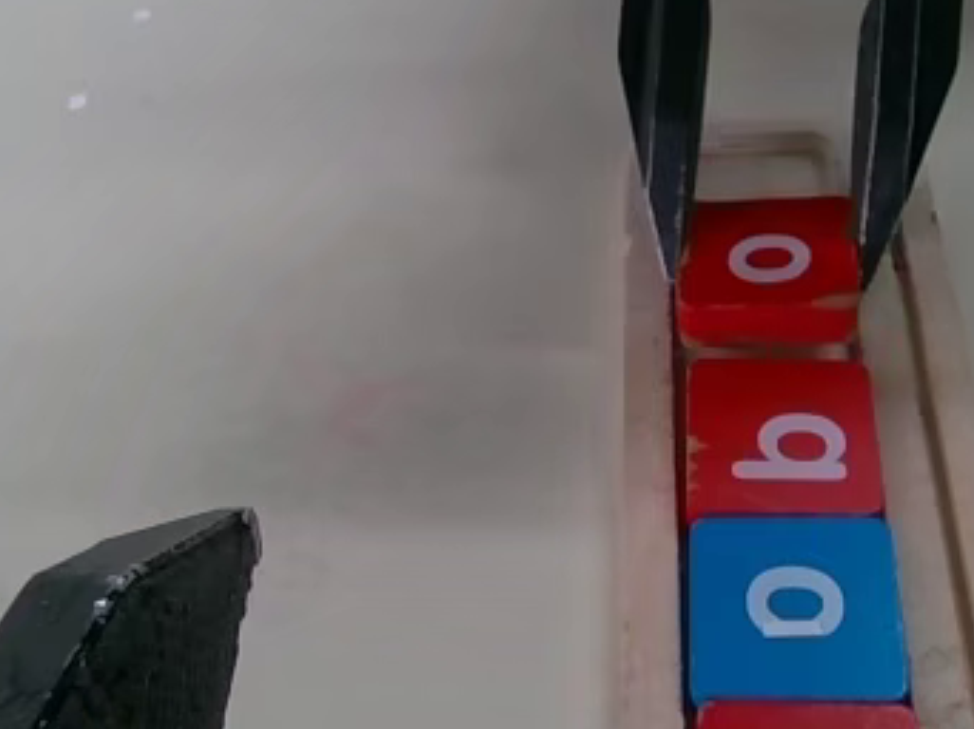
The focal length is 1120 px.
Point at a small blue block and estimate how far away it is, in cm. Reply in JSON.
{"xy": [796, 596], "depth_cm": 16.5}
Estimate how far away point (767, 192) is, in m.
0.22
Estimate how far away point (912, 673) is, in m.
0.16
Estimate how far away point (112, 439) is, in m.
0.21
